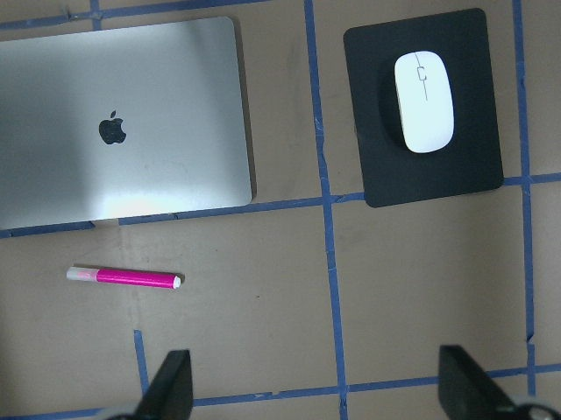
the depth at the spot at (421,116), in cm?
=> 44.8 centimetres
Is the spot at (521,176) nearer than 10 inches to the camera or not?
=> No
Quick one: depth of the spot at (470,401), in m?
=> 0.120 metres
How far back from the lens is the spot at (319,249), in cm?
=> 49.1 centimetres
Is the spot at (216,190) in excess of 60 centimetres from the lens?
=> No
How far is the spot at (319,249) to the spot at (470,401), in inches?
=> 14.6 inches
